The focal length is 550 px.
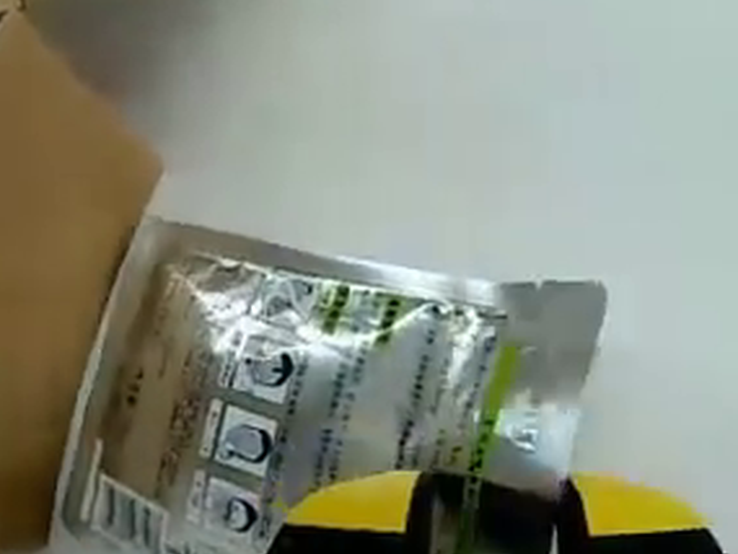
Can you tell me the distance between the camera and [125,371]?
16.7cm

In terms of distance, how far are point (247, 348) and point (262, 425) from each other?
0.91 inches

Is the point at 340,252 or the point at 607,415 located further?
the point at 340,252

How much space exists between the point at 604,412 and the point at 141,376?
0.140 meters

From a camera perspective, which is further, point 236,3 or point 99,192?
point 236,3

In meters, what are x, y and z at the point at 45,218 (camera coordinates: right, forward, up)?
(-0.101, 0.147, 0.015)

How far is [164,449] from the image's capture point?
0.155 metres

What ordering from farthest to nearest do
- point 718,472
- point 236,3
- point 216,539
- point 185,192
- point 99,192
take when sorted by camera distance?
1. point 236,3
2. point 185,192
3. point 99,192
4. point 216,539
5. point 718,472

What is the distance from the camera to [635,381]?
0.133 metres

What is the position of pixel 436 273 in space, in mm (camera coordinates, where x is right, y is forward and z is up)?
(19, 157, 1)

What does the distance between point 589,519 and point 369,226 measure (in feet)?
0.358

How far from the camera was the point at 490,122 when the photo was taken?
0.557 ft

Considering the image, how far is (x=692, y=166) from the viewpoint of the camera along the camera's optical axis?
5.81 inches

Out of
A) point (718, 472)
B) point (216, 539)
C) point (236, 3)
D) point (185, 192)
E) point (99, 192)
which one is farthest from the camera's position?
point (236, 3)

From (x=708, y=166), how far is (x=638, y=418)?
84 millimetres

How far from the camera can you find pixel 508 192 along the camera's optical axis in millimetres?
160

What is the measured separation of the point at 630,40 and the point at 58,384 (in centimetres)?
23.8

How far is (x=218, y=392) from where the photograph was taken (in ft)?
0.508

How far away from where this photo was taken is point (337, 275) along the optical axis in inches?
6.23

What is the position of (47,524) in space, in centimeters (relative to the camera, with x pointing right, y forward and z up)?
(-12.5, 16.4, -9.3)

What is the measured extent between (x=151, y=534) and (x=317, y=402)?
2.92 inches

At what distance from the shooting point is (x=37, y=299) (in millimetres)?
151

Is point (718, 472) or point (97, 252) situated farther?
point (97, 252)
